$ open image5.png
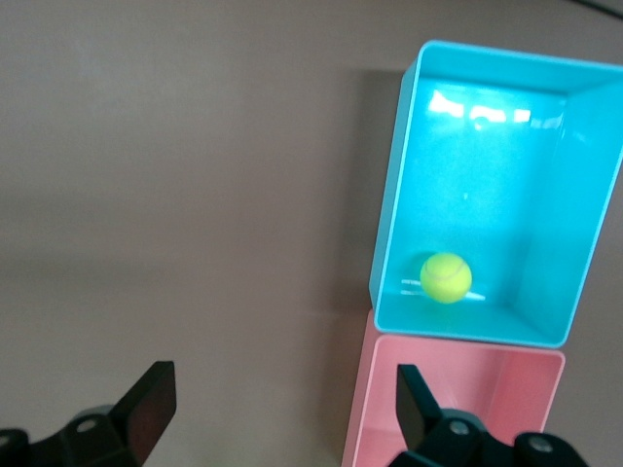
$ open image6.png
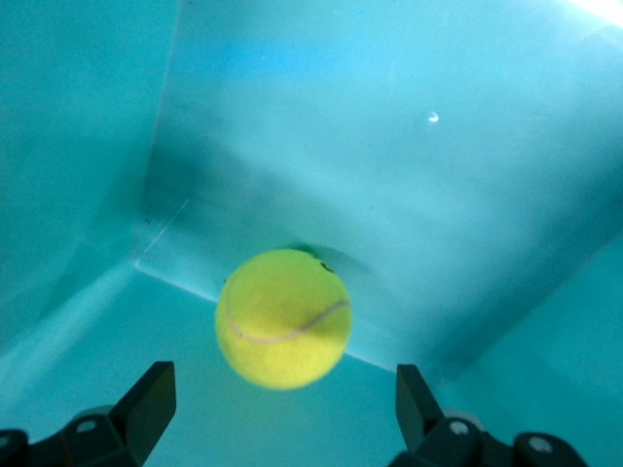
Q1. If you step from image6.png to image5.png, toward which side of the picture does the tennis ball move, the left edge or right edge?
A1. right edge

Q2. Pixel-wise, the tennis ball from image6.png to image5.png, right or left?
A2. right

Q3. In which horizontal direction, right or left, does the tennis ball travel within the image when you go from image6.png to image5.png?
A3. right

